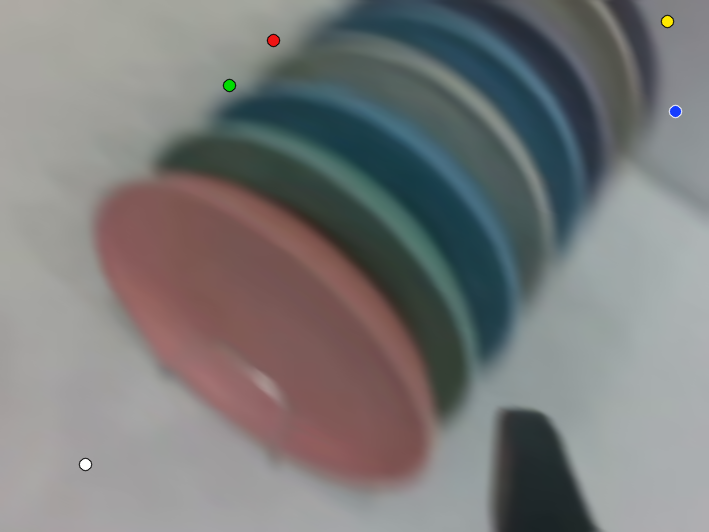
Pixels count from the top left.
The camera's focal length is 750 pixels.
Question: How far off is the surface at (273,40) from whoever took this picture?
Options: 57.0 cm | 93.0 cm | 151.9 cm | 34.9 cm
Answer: 57.0 cm

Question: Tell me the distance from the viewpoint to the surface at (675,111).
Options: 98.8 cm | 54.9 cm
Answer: 54.9 cm

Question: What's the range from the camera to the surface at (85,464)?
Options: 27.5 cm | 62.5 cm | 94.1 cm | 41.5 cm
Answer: 41.5 cm

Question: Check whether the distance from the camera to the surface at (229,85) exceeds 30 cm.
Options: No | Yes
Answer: Yes

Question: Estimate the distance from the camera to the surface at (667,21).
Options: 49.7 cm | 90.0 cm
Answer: 49.7 cm

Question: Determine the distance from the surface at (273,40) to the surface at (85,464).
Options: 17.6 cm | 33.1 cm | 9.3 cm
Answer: 33.1 cm

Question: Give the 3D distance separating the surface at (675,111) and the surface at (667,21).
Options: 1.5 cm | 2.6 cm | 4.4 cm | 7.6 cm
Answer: 7.6 cm

